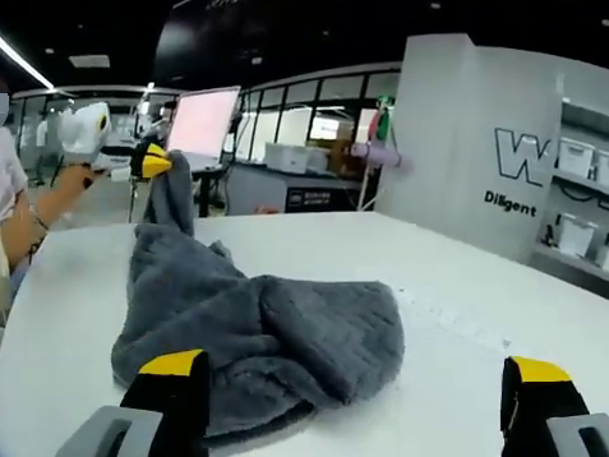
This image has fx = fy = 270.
I want to know how far the point at (501, 212) is from the camera. (in cm) Tell me briefly.
Answer:
About 202cm from the camera.
I want to know how far the point at (518, 164) is from the camera. (in cm) Tell me briefly.
Answer:
About 184cm from the camera.
I want to know how far the point at (161, 105) is from the camera. (in cm) Tell me briefly.
Answer:
About 566cm from the camera.
I want to know how far the point at (508, 148) is from the camera. (in cm) Tell me briefly.
Answer:
About 190cm from the camera.
I want to know how far the point at (432, 83) is from the camera. (in cm) Tell me briefly.
Answer:
About 230cm from the camera.
I want to know how far the point at (262, 183) is from the camera. (in cm) Tell me briefly.
Answer:
About 256cm from the camera.
Estimate the distance between the camera and the point at (448, 149). (in cm) Answer in a sentence.
Answer:
The point at (448, 149) sits about 230cm away.
